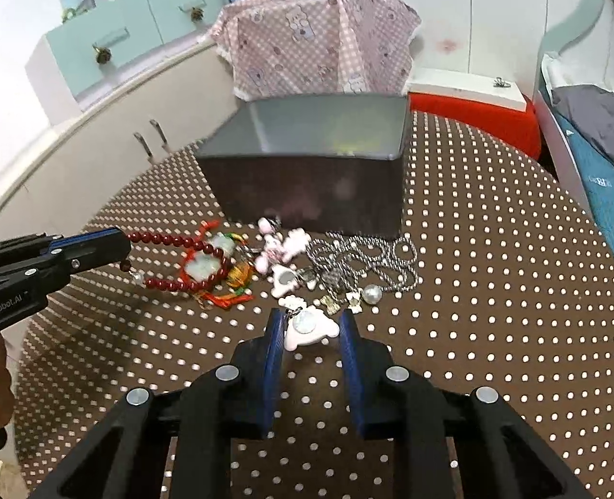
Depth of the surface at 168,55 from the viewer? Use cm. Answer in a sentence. The z-distance from the camera to the surface at 168,55 is 77.3 cm.
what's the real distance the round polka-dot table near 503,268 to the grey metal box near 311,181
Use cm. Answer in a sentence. The actual distance between the round polka-dot table near 503,268 and the grey metal box near 311,181 is close to 13.7 cm.
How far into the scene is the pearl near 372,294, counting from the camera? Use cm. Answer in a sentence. From the viewpoint of this photo, the pearl near 372,294 is 16.6 cm away.
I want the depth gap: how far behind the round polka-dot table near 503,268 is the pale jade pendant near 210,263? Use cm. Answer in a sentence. Taking the round polka-dot table near 503,268 as the reference, the pale jade pendant near 210,263 is farther away by 4.4 cm.
